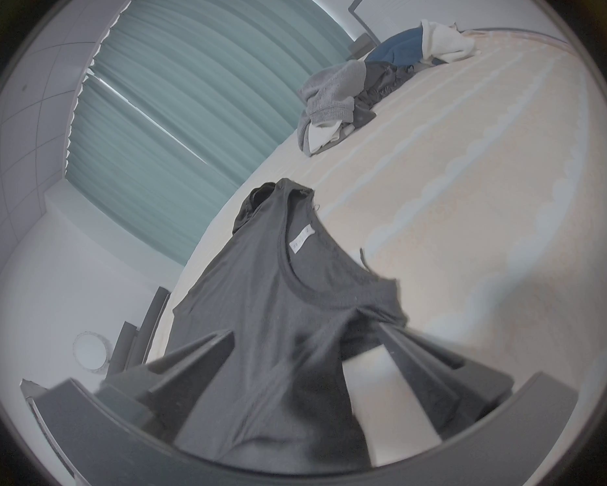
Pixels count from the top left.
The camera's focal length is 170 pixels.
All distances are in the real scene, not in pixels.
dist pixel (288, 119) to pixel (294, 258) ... 154.8 cm
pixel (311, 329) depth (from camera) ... 10.9 cm
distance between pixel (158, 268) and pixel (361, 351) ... 277.9 cm
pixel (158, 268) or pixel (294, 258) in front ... Pixel (294, 258)
